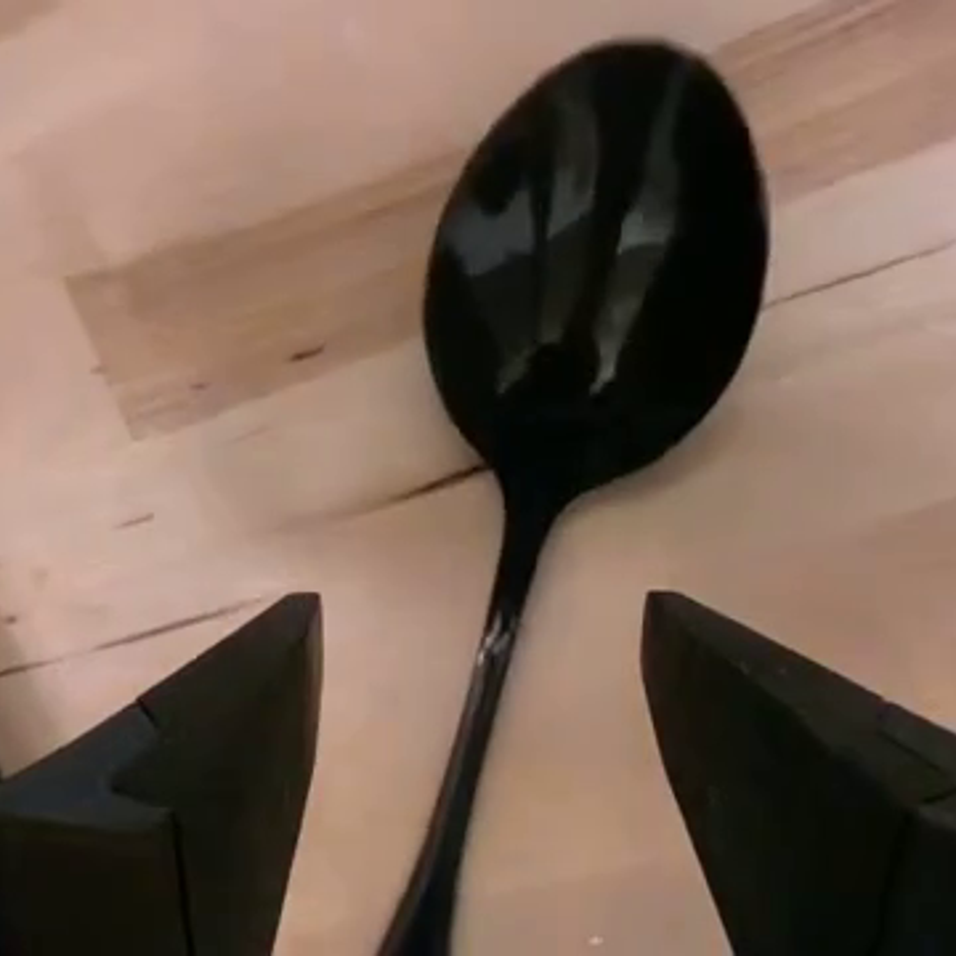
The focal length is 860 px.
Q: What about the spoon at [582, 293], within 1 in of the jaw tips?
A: Nope.
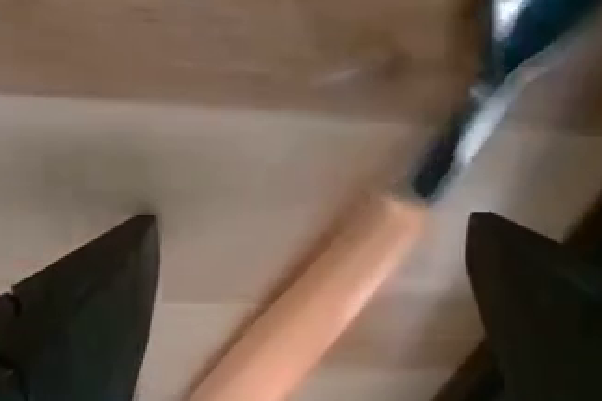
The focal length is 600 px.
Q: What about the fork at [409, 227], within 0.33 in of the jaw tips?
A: Nope.
